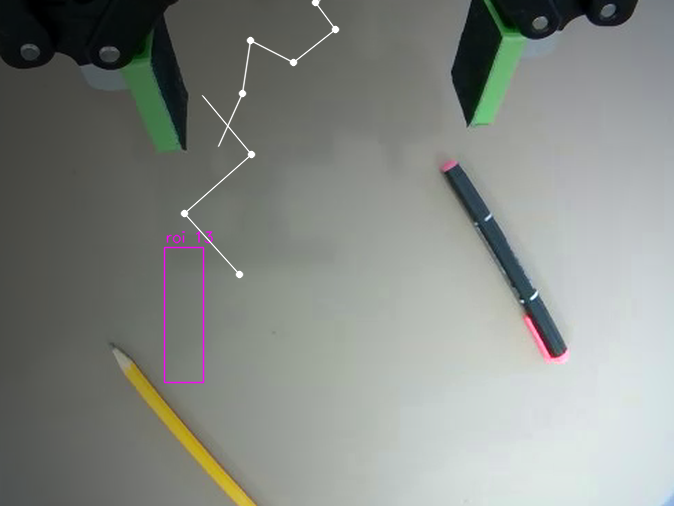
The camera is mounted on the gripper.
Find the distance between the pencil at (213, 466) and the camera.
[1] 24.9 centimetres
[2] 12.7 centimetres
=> [1]
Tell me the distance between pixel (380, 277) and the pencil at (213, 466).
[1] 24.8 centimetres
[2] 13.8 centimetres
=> [2]
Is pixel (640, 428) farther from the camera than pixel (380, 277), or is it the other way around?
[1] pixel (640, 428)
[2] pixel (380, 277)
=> [1]
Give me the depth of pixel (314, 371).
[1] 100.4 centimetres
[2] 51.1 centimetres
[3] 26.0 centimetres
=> [3]
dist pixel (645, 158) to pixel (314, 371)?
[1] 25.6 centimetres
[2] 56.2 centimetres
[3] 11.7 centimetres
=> [1]
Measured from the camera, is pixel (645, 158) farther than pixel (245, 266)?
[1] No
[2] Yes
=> [2]
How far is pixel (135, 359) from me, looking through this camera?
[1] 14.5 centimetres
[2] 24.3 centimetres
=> [2]
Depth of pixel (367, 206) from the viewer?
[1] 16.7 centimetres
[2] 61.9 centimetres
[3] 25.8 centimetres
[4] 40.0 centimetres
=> [3]
